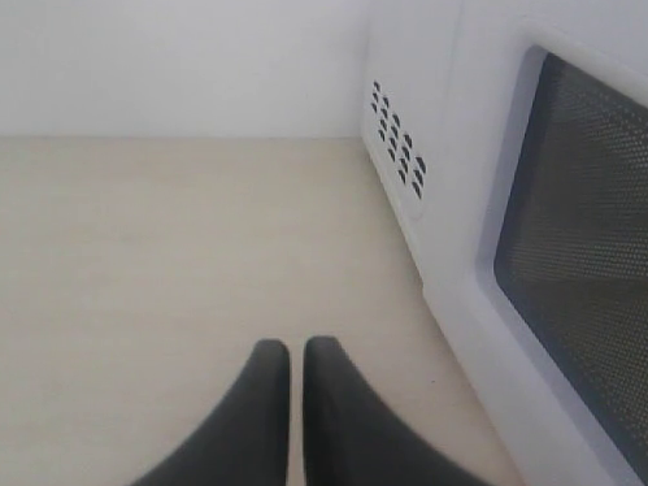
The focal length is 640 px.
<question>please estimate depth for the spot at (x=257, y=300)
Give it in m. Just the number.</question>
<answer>0.44</answer>
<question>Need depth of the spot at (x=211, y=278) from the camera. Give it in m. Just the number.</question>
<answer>0.46</answer>
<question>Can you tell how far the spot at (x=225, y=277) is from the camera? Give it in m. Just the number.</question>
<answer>0.46</answer>
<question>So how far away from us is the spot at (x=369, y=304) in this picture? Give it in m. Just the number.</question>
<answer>0.44</answer>
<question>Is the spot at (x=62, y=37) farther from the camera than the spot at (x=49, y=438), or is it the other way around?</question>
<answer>spot at (x=62, y=37)</answer>
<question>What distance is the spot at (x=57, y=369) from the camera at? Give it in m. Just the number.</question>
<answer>0.37</answer>
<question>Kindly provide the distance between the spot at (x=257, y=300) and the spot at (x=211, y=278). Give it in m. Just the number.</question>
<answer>0.04</answer>
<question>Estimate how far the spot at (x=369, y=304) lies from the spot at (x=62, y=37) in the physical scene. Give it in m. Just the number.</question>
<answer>0.38</answer>
